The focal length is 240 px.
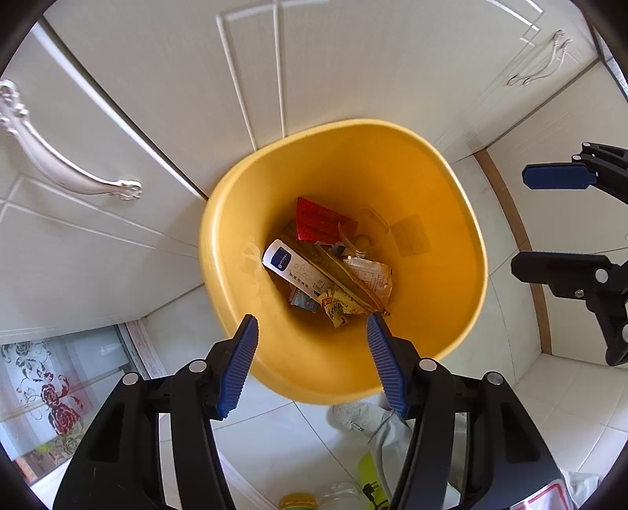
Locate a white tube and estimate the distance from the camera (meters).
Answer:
[293,267], 0.321 meters

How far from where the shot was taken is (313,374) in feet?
0.624

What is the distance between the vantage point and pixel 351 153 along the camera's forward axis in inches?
8.65

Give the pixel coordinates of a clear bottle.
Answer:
[367,232]

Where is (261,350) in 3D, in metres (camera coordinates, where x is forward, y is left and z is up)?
(0.174, 0.039, -0.072)

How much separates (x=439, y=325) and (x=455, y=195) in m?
0.120

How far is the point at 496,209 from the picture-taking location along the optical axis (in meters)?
0.712

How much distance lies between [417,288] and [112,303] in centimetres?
47.2

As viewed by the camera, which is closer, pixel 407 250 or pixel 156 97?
pixel 156 97

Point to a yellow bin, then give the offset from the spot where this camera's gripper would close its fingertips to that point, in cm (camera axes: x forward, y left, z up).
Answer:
[236, 251], offset (7.6, 6.8, 4.0)

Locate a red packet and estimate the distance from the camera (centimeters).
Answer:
(318,220), 31.3 centimeters

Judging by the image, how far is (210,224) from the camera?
0.164 meters

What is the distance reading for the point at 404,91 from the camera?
16.1cm

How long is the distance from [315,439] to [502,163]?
1.133 metres

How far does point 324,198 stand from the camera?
325 mm

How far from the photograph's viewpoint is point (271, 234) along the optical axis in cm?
32.1

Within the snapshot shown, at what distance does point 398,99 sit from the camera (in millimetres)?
174

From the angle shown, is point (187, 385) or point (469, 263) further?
point (469, 263)

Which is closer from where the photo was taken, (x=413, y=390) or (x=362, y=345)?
(x=413, y=390)

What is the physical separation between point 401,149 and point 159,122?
0.637ft

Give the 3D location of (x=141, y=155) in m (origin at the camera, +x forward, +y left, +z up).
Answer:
(0.104, 0.099, 0.059)

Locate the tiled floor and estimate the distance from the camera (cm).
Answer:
[291,439], 60.0 cm
